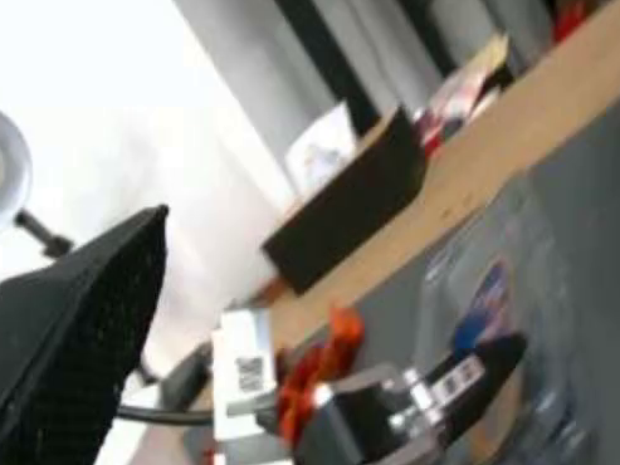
more distant of the surface at <78, 318> / the surface at <384, 48> = surface at <384, 48>
the surface at <171, 161> range from camera (millimetres) = 1004
the surface at <351, 323> z distance from camera (millimetres) = 603
